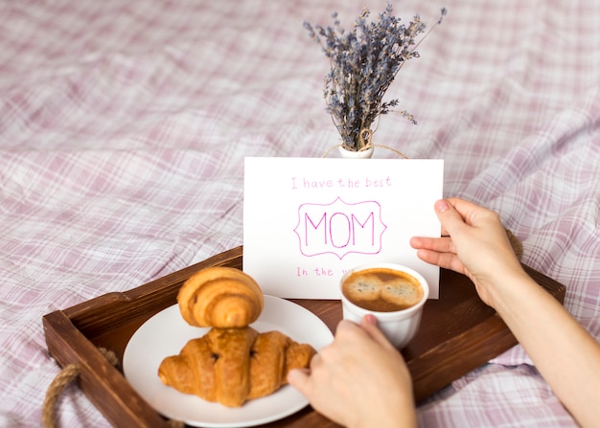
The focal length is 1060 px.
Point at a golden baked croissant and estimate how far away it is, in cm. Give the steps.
Pixel: (235, 365)
Endpoints: (158, 374), (313, 353)
Apparent size = √((313 - 158)² + (374 - 353)²) = 156 px
True size ≈ 14.5 cm
Depth = focal length · true size / apparent size = 1060 · 14.5 / 156 = 98.5 cm
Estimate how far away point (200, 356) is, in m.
0.99
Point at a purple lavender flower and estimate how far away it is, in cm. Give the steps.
Pixel: (365, 70)
Endpoints: (342, 143), (388, 3)
Apparent size = √((388 - 342)² + (143 - 3)²) = 147 px
True size ≈ 16.1 cm
Depth = focal length · true size / apparent size = 1060 · 16.1 / 147 = 116.1 cm
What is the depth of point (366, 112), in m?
1.16
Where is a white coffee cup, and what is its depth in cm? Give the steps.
Pixel: (389, 294)
Endpoints: (343, 276), (420, 317)
Apparent size = √((420 - 343)² + (317 - 276)²) = 87 px
True size ≈ 8.5 cm
Depth = focal length · true size / apparent size = 1060 · 8.5 / 87 = 103.6 cm
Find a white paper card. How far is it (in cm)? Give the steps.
Pixel: (334, 220)
Endpoints: (244, 236), (440, 197)
Apparent size = √((440 - 244)² + (236 - 197)²) = 200 px
True size ≈ 21.4 cm
Depth = focal length · true size / apparent size = 1060 · 21.4 / 200 = 113.4 cm
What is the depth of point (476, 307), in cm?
113.5
